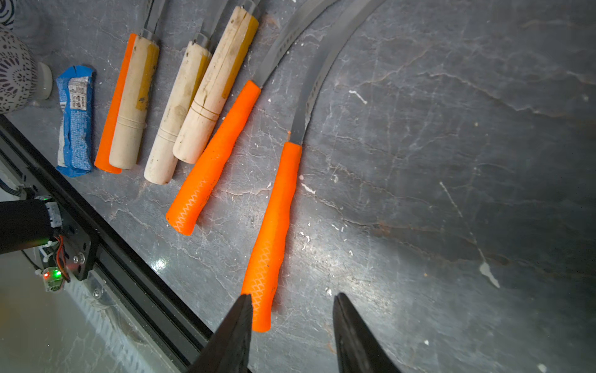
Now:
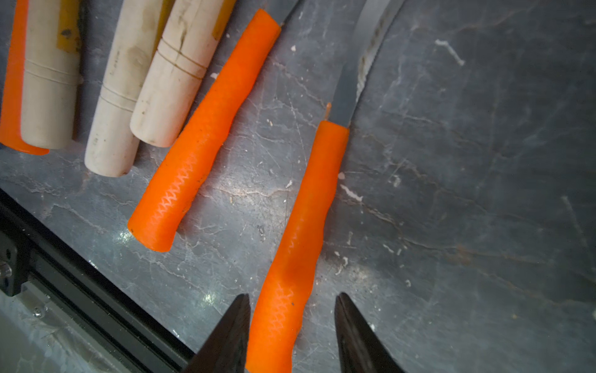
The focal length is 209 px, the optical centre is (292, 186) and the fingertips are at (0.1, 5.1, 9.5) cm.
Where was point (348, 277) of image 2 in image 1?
[310, 251]
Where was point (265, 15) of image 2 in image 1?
[251, 83]
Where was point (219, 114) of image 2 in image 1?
[225, 141]
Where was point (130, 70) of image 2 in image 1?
[175, 118]
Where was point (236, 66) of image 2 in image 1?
[235, 113]
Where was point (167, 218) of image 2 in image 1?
[189, 214]
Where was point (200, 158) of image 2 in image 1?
[212, 171]
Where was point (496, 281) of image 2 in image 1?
[409, 247]
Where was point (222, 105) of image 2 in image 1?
[226, 136]
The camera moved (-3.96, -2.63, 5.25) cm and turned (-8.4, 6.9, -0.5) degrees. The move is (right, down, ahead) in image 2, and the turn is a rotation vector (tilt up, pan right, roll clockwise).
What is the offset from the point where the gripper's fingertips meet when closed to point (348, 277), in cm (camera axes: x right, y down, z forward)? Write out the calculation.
Same point in image 1: (310, 251)
Lens distortion: small
Corrected for the turn = (310, 251) rotated by (8.4, -6.9, 0.5) degrees = (284, 219)
Disparity in x = 284 − 348 = -64 px
Pixels from centre = 284 − 292 = -8 px
Depth = (focal length × move right − pixels from centre × move ahead) / disparity = (209 × (-3.96) − (-8) × 5.25) / (-64) = (-827.64 − (-42)) / (-64) = -785.64 / (-64) = 12.3 cm
Right of the camera ≈ 3.3 cm
Down from the camera ≈ 5.0 cm
From the fingertips = (right, down, depth) − fingertips = (3.3, 5.0, 12.3) − (0.1, 5.1, 9.5) = (3.2, -0.1, 2.8) cm
Between the fingers? no
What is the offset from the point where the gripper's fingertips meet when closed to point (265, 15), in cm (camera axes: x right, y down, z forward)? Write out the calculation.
Same point in image 1: (251, 83)
Lens distortion: small
Corrected for the turn = (251, 83) rotated by (8.4, -6.9, 0.5) degrees = (220, 37)
Disparity in x = 220 − 265 = -45 px
Pixels from centre = 220 − 292 = -72 px
Depth = (focal length × move right − pixels from centre × move ahead) / disparity = (209 × (-3.96) − (-72) × 5.25) / (-45) = (-827.64 − (-378)) / (-45) = -449.64 / (-45) = 10.0 cm
Right of the camera ≈ -1.3 cm
Down from the camera ≈ -7.6 cm
From the fingertips = (right, down, depth) − fingertips = (-1.3, -7.6, 10.0) − (0.1, 5.1, 9.5) = (-1.4, -12.7, 0.5) cm
Between the fingers? no
